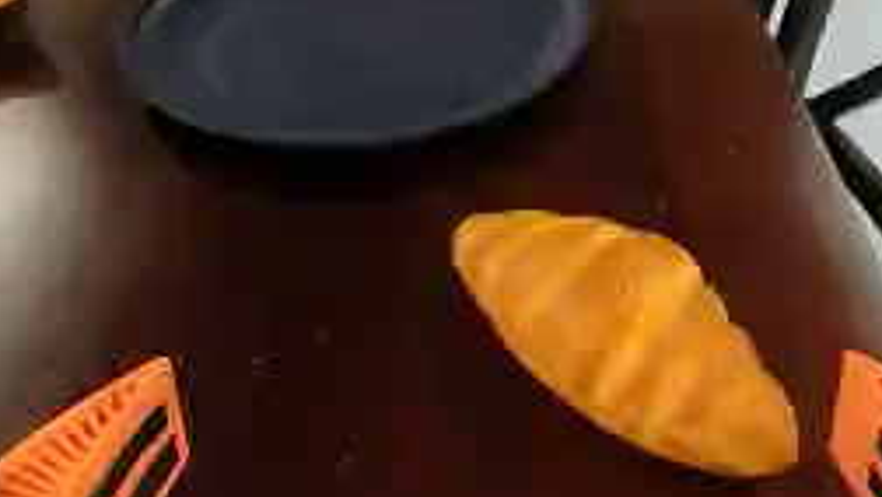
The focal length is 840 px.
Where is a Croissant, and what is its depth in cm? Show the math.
Pixel: (603, 306)
Opposite edges: (509, 211), (771, 473)
Apparent size = sqrt((771 - 509)^2 + (473 - 211)^2) = 371 px
Actual size ≈ 12.7 cm
Distance = focal length * actual size / apparent size = 840 * 12.7 / 371 = 28.8 cm
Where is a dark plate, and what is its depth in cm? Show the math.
Pixel: (355, 33)
Opposite edges: (127, 35), (586, 35)
Apparent size = 586 - 127 = 459 px
Actual size ≈ 25.0 cm
Distance = focal length * actual size / apparent size = 840 * 25.0 / 459 = 45.8 cm
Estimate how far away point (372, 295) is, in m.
0.33
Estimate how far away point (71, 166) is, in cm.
39.0
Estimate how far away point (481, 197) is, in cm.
37.3
